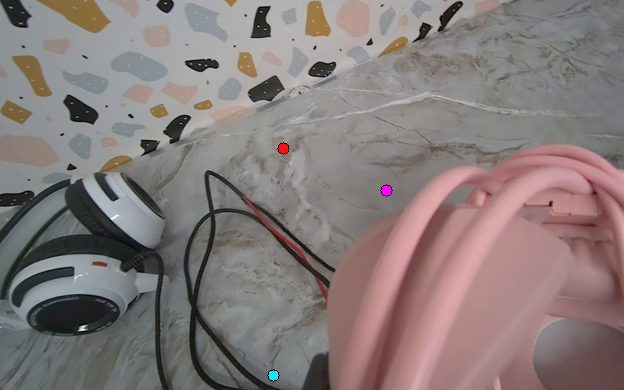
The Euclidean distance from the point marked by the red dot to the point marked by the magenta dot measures 16 centimeters.
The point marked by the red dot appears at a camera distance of 46 centimeters.
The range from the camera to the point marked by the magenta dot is 38 centimeters.
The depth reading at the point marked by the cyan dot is 30 centimeters.
